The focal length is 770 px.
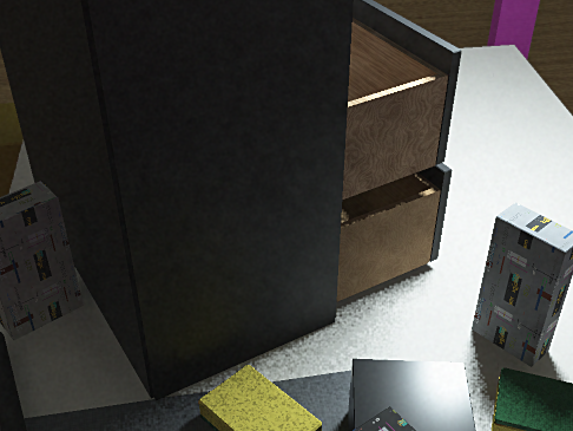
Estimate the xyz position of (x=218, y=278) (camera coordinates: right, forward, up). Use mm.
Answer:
(-69, 777, -64)

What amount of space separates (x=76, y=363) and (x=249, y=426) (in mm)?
236

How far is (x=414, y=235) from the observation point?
3.102 feet

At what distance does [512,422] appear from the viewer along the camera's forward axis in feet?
2.536

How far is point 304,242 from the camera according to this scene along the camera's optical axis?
2.682 feet

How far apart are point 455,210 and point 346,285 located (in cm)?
26.2

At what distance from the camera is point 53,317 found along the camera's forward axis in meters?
0.925

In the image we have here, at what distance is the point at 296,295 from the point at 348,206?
0.261 metres

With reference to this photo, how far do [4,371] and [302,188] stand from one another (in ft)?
1.267

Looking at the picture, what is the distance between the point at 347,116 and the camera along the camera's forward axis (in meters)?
0.778

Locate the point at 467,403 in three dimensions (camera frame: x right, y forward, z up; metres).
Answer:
(0.171, 0.722, -0.177)

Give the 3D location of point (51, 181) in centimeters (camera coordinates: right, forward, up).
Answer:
(-29.2, 94.5, 4.2)

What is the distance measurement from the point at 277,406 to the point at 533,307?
29.5 centimetres

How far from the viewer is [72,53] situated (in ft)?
2.073

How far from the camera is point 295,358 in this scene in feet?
2.889

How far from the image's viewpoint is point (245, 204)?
743 mm

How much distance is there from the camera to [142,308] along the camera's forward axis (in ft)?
2.440
